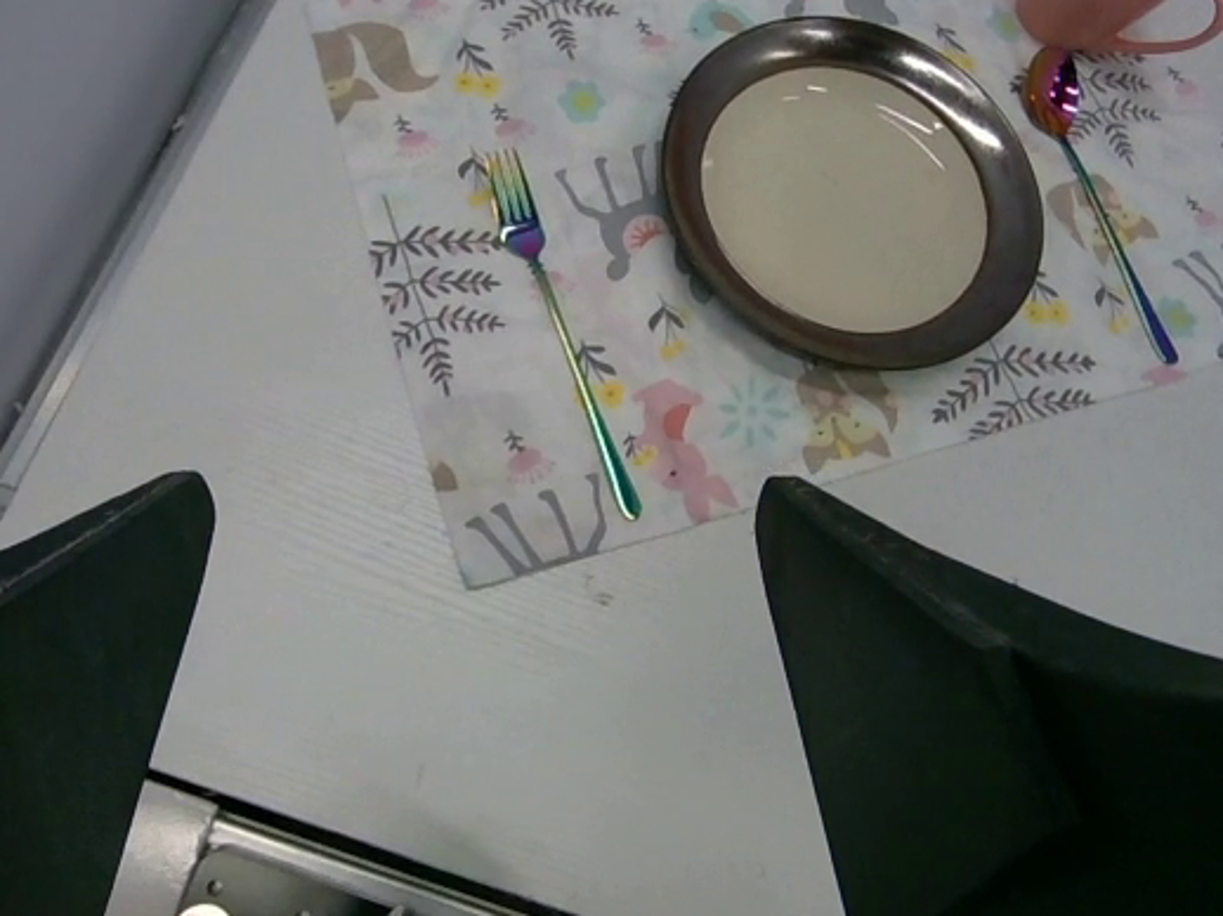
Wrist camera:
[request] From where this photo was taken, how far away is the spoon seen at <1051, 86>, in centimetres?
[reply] 56.7 cm from the camera.
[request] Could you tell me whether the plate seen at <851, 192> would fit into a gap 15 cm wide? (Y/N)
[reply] N
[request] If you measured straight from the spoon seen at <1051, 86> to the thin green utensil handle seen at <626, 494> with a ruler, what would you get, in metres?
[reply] Around 0.378 m, point to point.
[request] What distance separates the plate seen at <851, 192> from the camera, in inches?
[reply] It's about 21.3 in away.
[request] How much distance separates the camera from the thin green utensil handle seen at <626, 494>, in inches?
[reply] Around 18.7 in.
